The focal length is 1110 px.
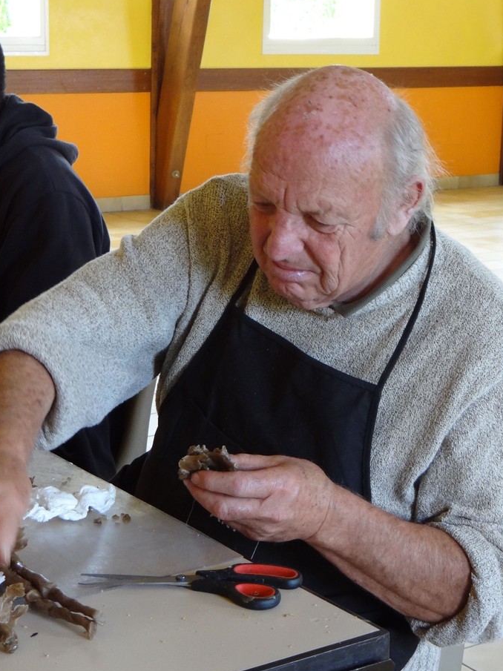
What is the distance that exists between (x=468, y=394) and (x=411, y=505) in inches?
7.1

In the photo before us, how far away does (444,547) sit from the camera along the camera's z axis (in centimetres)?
144

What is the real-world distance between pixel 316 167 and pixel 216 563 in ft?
1.75

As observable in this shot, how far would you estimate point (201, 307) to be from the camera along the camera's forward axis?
70.4 inches

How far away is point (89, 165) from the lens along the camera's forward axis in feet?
28.3

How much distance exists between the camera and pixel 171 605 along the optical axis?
125 cm

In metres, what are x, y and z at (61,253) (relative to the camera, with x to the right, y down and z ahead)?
(-0.40, -0.17, 2.35)

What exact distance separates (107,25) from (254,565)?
756 centimetres

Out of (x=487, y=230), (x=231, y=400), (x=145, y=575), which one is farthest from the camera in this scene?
(x=487, y=230)

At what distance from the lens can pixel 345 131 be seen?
1.49 meters

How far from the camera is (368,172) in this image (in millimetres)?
1506

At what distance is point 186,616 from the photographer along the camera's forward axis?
1230mm

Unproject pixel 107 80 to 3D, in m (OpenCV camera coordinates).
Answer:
(-1.10, -1.96, 8.47)

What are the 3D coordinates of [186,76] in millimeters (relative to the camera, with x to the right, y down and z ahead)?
(-490, -1954, 8318)

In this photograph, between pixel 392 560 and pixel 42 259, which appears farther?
pixel 42 259

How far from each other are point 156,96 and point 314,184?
7450 mm

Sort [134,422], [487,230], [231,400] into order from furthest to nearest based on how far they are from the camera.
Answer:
[487,230] → [134,422] → [231,400]

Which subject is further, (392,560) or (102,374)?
(102,374)

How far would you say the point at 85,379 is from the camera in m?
1.69

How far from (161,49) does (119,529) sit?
7503 mm

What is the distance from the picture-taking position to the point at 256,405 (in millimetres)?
1665

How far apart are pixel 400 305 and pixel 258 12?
784cm

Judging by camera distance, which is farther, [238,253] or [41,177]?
[41,177]
